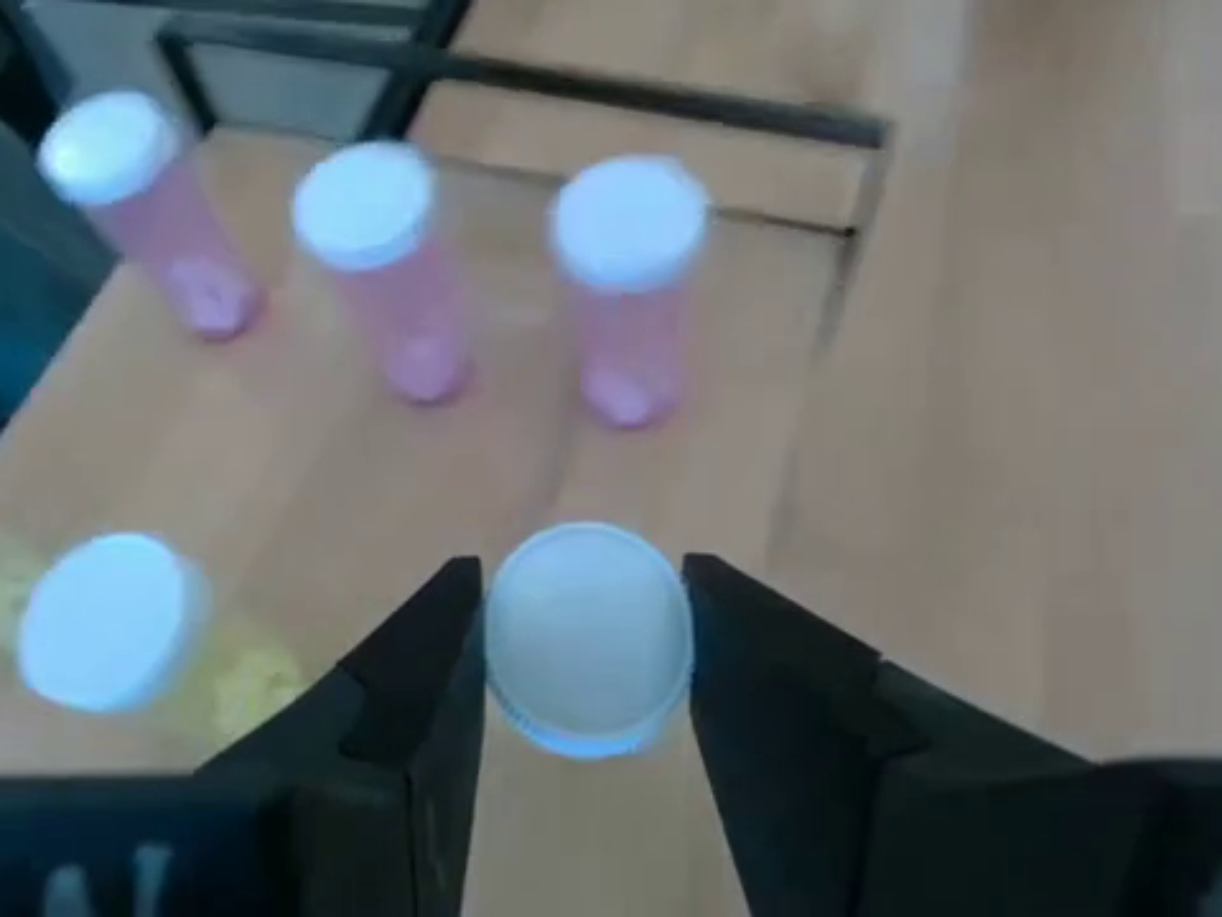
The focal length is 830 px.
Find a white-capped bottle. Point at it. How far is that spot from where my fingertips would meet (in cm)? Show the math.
Where the fingertips would meet: pixel (594, 591), depth ≈ 10.9 cm
White-capped bottle: pixel (586, 635), depth ≈ 9.5 cm
Ahead = object depth - fingertip depth = 9.5 - 10.9 = -1.4 cm
Right of the fingertips ≈ -0.2 cm
Down from the fingertips ≈ 0.3 cm
Straight-line distance = √(ahead² + right² + down²) = √((-1.4)² + (-0.2)² + 0.3²) = 1.4 cm
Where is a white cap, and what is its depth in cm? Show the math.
Pixel: (586, 584)
Edge pixels: (589, 523), (589, 757)
Span in the image = 757 - 523 = 234 px
True span ≈ 2.7 cm
Distance from the camera = focal length · true span / span in the image = 830 · 2.7 / 234 = 9.6 cm
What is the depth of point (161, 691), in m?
0.13
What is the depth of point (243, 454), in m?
0.21
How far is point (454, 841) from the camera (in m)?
0.08
